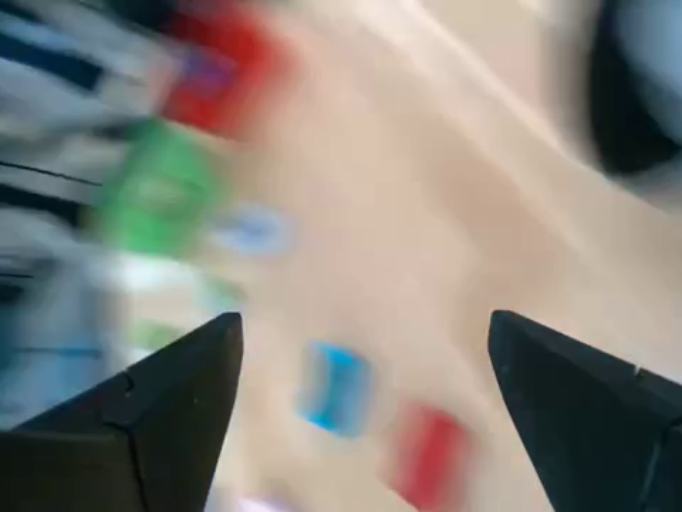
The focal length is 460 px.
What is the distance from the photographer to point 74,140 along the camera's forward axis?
0.659 m

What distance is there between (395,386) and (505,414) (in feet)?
0.272

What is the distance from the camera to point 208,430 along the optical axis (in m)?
0.084

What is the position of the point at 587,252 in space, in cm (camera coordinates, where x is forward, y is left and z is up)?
(29.0, -15.3, 0.2)

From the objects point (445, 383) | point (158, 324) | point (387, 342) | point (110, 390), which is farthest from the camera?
point (158, 324)

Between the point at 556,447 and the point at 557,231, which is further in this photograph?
the point at 557,231

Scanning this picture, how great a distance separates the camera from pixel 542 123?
326mm

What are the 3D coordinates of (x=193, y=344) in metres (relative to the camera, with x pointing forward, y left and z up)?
(0.086, 0.028, -0.017)

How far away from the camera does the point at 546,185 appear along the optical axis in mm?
314

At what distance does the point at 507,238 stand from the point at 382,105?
0.574 ft

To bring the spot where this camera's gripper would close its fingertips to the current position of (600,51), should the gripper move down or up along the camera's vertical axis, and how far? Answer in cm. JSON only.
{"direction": "up", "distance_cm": 10.5}

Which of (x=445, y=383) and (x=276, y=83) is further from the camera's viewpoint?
(x=276, y=83)

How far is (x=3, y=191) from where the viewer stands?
2.206 ft

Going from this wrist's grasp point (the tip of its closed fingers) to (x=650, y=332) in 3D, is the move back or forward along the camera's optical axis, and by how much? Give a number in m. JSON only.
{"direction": "forward", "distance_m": 0.152}

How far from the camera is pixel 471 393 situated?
1.036 feet

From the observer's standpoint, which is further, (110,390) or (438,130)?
(438,130)

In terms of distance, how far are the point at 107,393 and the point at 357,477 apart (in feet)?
1.079

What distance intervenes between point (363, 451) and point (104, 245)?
553 mm

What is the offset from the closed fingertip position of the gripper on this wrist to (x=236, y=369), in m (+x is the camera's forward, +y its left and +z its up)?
(-0.008, 0.030, -0.007)

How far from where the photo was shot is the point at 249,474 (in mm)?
424

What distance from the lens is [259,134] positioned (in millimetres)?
526

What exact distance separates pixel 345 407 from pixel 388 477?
6.1 cm

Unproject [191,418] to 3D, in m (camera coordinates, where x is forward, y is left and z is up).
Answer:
(0.076, 0.025, -0.027)

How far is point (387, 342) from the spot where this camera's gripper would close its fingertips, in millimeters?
261

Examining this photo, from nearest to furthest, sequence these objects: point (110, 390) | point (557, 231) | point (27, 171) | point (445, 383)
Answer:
point (110, 390) < point (557, 231) < point (445, 383) < point (27, 171)

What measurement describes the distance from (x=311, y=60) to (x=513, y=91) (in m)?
0.238

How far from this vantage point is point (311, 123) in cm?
47.4
